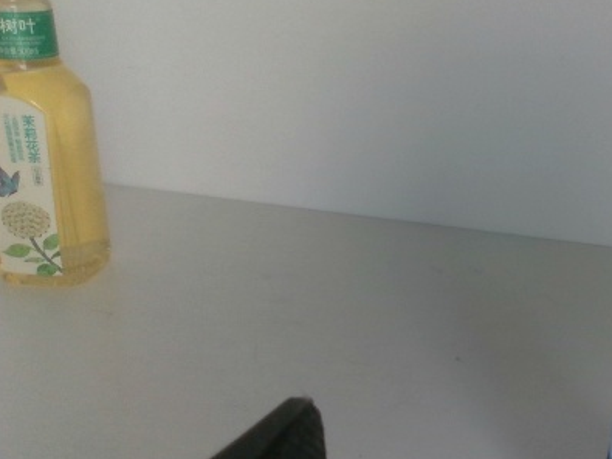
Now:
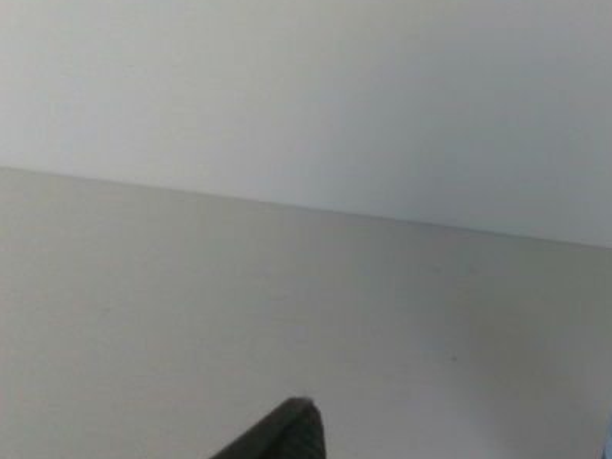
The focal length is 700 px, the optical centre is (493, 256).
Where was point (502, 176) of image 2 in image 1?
[504, 175]
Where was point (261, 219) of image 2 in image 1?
[262, 221]
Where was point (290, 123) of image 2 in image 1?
[291, 125]
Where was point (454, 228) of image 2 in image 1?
[456, 229]
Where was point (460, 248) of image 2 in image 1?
[462, 249]
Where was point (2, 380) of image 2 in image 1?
[4, 385]
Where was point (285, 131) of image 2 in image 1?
[286, 132]
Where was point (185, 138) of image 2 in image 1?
[186, 141]
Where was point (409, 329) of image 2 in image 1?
[412, 330]
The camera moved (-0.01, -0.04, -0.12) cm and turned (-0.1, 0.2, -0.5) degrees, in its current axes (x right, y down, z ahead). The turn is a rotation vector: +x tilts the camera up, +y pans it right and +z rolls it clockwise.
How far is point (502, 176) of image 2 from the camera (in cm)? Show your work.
Same point in image 1: (504, 175)
Lens distortion: small
Without the rotation = (504, 175) rotated by (0.1, -0.2, 0.5) degrees = (502, 174)
Shift in y = 174 - 176 = -2 px, too small to triangulate
Depth by eye: about 63.5 cm
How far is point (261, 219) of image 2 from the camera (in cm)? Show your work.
Same point in image 1: (262, 221)
Lens distortion: small
Without the rotation = (262, 221) rotated by (0.1, -0.2, 0.5) degrees = (260, 218)
Shift in x = 260 - 261 = -1 px, too small to triangulate
Depth by eye: about 60.8 cm
